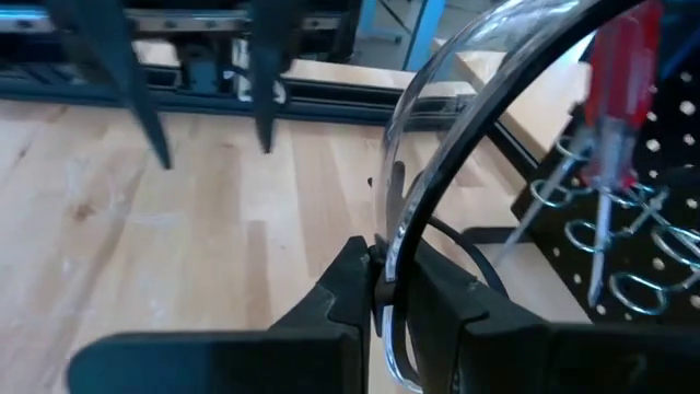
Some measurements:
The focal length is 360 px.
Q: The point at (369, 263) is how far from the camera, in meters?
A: Around 0.087 meters.
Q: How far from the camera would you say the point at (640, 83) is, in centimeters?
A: Around 17.1 centimeters.
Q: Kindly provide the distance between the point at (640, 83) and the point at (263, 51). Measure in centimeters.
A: Around 18.8 centimeters.
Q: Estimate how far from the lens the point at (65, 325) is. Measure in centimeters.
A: Around 20.3 centimeters.
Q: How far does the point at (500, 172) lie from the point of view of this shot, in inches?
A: Around 17.2 inches.
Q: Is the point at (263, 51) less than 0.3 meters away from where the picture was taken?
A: Yes.
